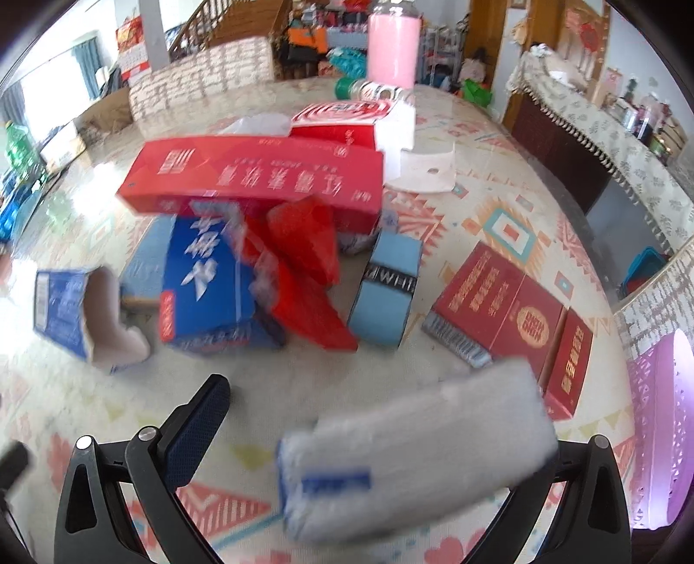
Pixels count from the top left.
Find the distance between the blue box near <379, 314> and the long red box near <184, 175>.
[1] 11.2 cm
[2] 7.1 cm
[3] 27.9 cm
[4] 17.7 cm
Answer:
1
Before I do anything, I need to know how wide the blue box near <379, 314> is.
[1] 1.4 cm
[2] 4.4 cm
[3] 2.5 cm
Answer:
3
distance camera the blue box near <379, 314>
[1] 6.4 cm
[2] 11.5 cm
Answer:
2
